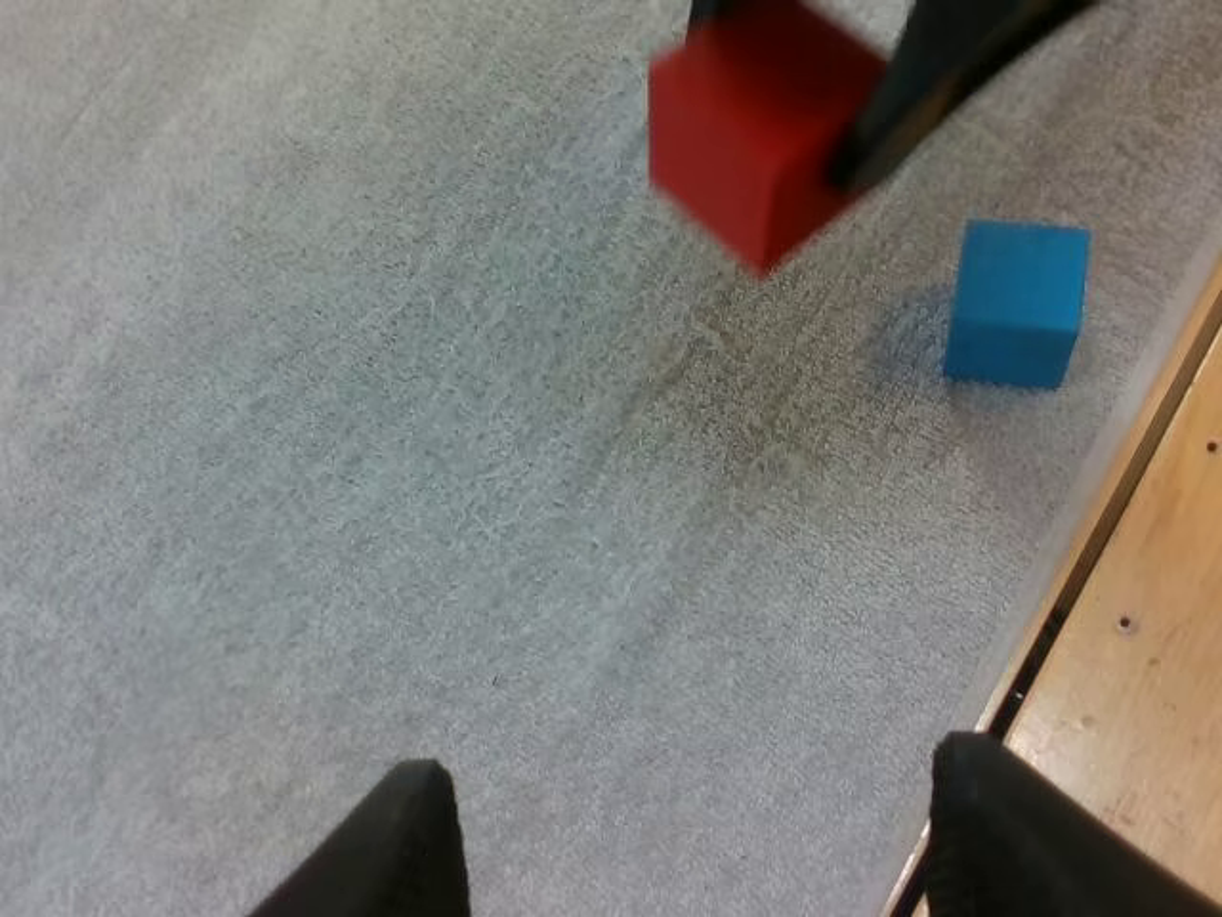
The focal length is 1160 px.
Query: width of the small blue cube near (1020, 300), in metres? Roughly is fine. Tell me briefly.
Result: Looks like 0.04 metres.
Query: Give me the range from the camera to the small red cube near (760, 123). Measure in metres. Roughly is fine. Tell me briefly.
Result: Close to 0.24 metres.
Query: Could you tell me how far apart the small red cube near (760, 123) and the small blue cube near (1020, 300) really are, in metres? Roughly is fine. Tell me briefly.
Result: Somewhere around 0.17 metres.
Query: What's the depth of the small blue cube near (1020, 300) in this frame, in metres? Roughly is fine. Tell me briefly.
Result: Close to 0.38 metres.
